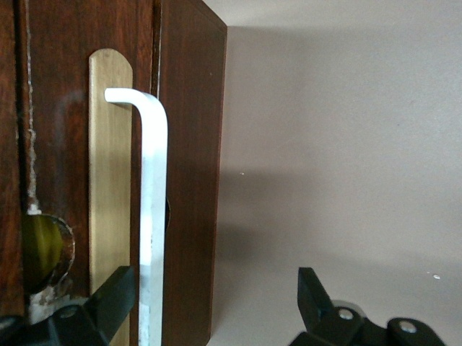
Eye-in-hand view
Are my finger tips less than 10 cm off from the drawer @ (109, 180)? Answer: yep
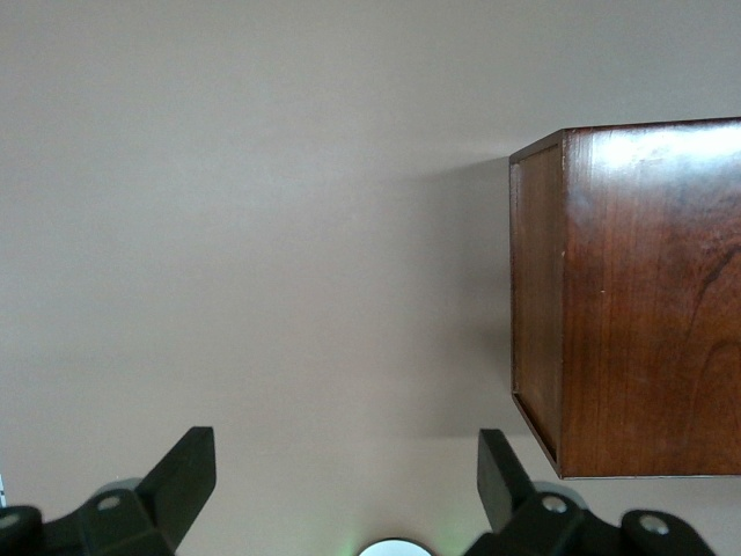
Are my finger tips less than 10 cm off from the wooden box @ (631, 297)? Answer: nope
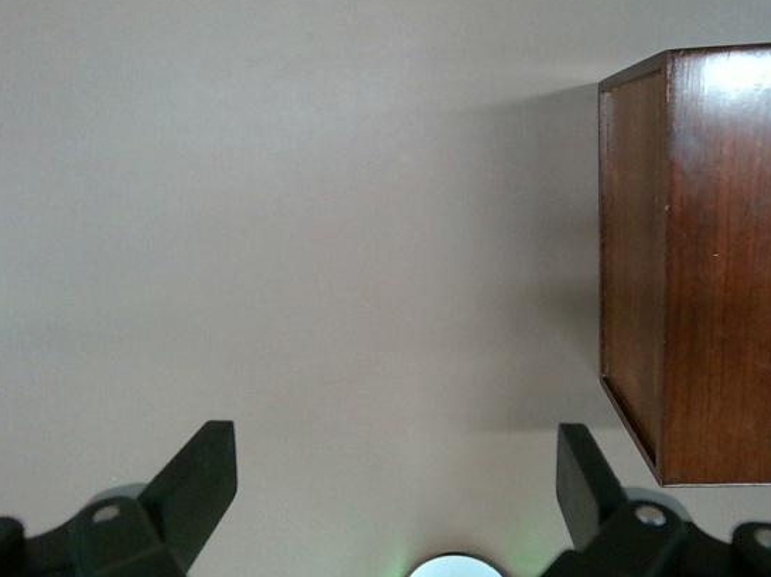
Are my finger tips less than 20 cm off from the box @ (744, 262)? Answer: nope
